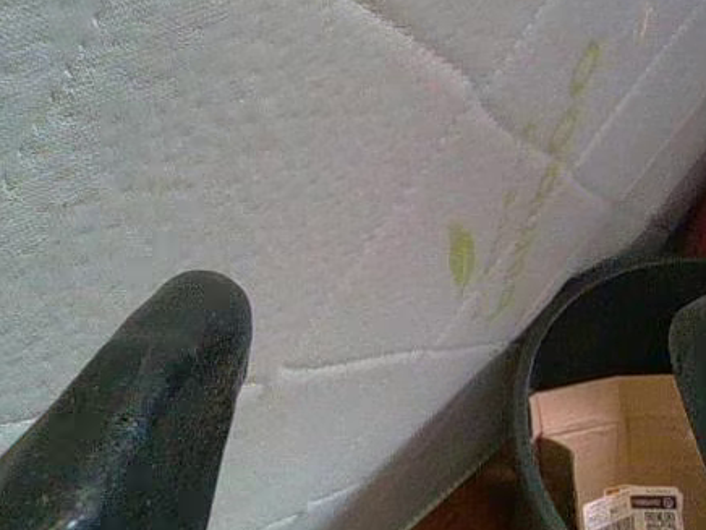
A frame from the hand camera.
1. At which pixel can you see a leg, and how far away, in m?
Not visible
2. i need the depth for the spot at (165,297)
Use m.
0.089 m
3. Say whether the spot at (165,8) sits closer to the lens than the spot at (412,333) does. True or false?
True
4. What's the as-the-crow-flies distance from the bin at pixel (608,294) to the spot at (627,441), in m?
0.122 m
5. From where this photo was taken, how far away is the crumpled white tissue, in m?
Crumpled white tissue not found
